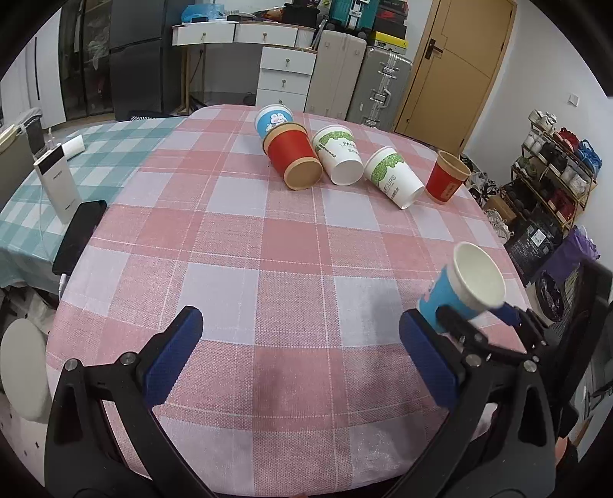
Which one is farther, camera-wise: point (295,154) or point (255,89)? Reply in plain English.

Point (255,89) sits farther back.

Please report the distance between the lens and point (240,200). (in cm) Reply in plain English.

Roughly 29.9 centimeters from the viewpoint.

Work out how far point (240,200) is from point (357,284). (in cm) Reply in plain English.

About 18.0 centimeters, straight-line.

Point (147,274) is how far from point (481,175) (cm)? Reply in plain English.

Close to 237.5 centimeters.

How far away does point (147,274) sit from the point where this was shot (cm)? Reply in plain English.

It's 20.5 centimeters away.

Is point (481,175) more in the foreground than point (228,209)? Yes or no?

No

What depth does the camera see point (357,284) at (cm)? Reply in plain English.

It's roughly 24.7 centimeters from the lens.

